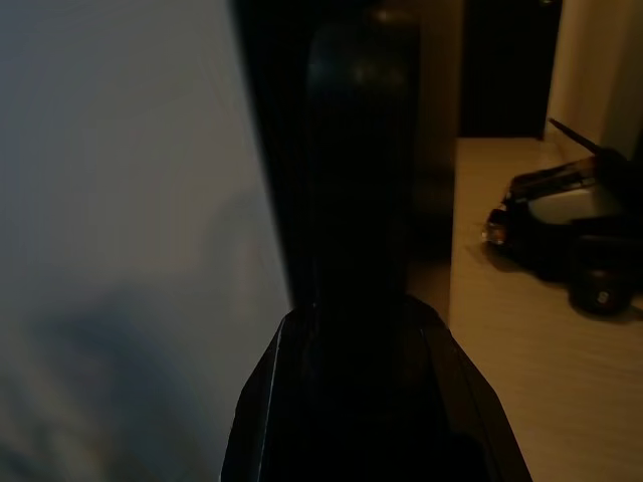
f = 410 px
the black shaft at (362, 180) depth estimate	2.3 inches
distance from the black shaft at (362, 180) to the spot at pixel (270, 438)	1.7 inches
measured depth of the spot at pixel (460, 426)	2.6 inches
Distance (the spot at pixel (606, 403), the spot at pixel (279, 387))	40.8 inches
